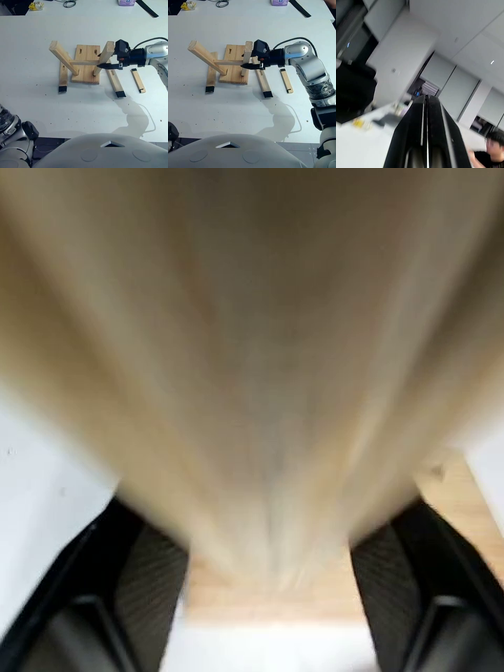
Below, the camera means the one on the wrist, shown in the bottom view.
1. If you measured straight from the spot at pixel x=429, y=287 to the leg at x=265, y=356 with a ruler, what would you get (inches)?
Somewhere around 1.5 in.
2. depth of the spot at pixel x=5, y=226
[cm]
It's roughly 8.0 cm from the lens.
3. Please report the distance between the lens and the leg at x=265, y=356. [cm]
Approximately 7.1 cm.
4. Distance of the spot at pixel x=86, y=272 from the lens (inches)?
Estimated at 3.0 in.
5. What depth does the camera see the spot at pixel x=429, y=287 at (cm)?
About 6.5 cm from the camera.
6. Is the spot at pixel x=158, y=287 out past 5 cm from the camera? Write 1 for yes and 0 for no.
1
